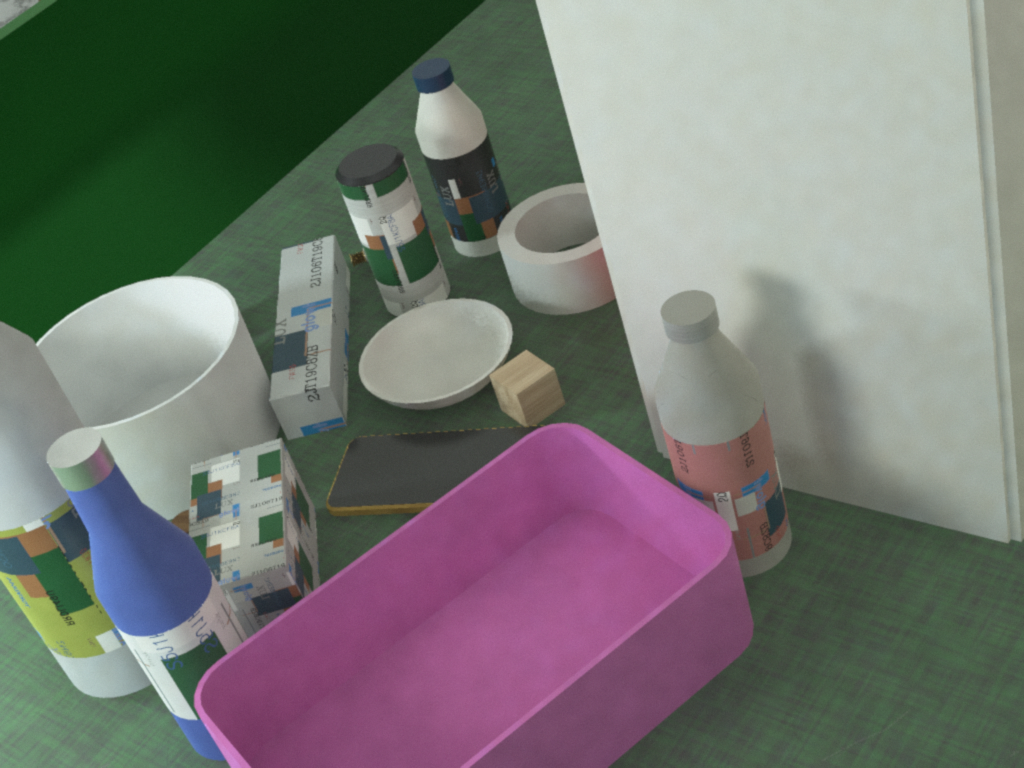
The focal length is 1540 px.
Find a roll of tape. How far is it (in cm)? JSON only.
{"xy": [558, 272], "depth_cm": 113.9}
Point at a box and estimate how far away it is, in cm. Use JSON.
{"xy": [255, 531], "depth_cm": 96.2}
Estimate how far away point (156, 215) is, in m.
1.50
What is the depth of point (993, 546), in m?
0.89
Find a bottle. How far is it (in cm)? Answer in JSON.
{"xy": [149, 580], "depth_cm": 83.0}
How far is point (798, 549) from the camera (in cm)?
92.9
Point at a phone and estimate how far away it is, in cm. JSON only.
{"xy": [413, 468], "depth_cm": 106.3}
